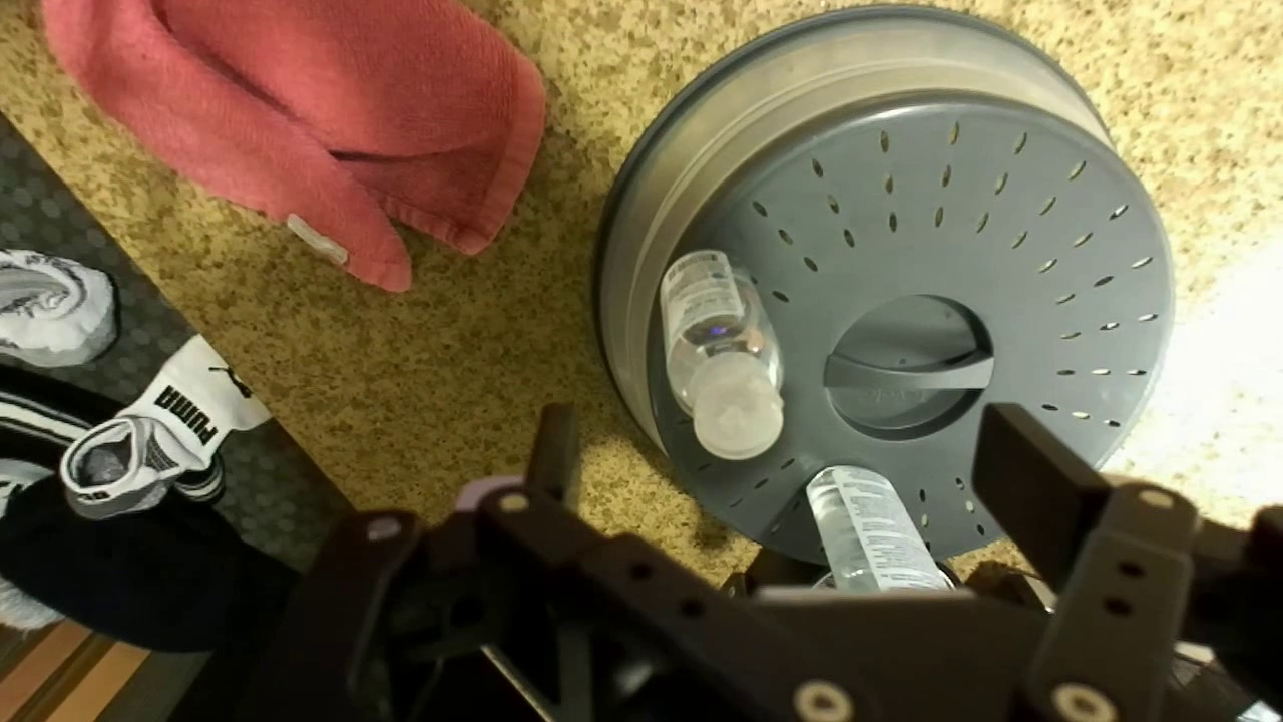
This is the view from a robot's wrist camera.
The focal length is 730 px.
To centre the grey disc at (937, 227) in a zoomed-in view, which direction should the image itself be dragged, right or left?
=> left
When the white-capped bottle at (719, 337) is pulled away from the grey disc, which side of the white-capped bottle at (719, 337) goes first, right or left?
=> left
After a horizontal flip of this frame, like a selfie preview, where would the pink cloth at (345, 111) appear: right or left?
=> right
